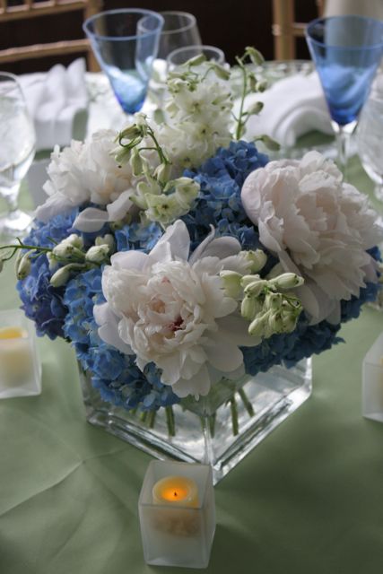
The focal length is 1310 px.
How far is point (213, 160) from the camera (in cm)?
104.4
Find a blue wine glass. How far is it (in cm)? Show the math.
Position in the image: (126, 51)
Opposite edges: (120, 10), (134, 112)
Size in pixels = √((134 − 120)² + (112 − 10)²) = 103 px
Real size ≈ 11.7 cm
Distance from the camera = focal length × real size ÷ size in pixels = 1310 × 11.7 ÷ 103 = 148.8 cm
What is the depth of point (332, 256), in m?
0.978
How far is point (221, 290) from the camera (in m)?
0.929
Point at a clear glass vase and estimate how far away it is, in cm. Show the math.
Position in the image: (207, 418)
Opposite edges: (89, 421), (309, 395)
Size in pixels = √((309 − 89)² + (421 − 395)²) = 222 px
Real size ≈ 19.0 cm
Distance from the camera = focal length × real size ÷ size in pixels = 1310 × 19.0 ÷ 222 = 112.1 cm
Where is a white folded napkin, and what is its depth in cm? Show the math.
Position in the image: (56, 103)
Opposite edges: (51, 148), (62, 65)
Size in pixels = √((62 − 51)² + (148 − 65)²) = 84 px
Real size ≈ 10.3 cm
Distance from the camera = focal length × real size ÷ size in pixels = 1310 × 10.3 ÷ 84 = 160.6 cm
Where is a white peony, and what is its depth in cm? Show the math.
Position in the image: (177, 309)
Opposite edges: (141, 252), (214, 381)
Size in pixels = √((214 − 141)² + (381 − 252)²) = 148 px
Real size ≈ 10.6 cm
Distance from the camera = focal length × real size ÷ size in pixels = 1310 × 10.6 ÷ 148 = 93.8 cm
